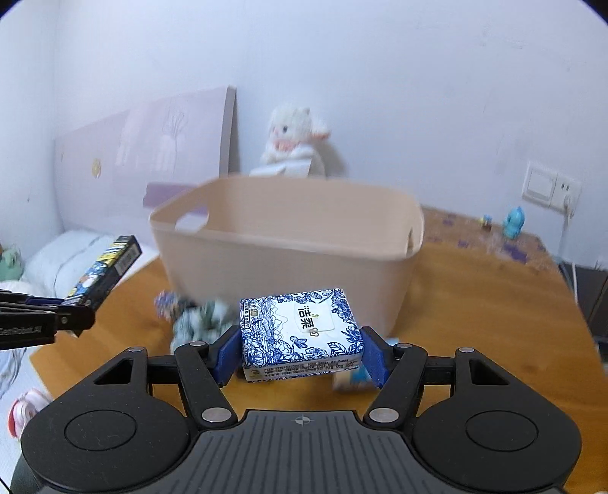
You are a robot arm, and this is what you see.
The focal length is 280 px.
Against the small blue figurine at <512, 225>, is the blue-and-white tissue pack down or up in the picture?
Down
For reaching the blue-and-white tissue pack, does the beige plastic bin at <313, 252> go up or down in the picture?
Down
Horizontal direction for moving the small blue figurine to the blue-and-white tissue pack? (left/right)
Left
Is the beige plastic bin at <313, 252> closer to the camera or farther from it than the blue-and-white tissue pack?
Farther
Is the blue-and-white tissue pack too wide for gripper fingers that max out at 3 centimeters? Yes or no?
Yes
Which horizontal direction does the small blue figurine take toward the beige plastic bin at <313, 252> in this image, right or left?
Left
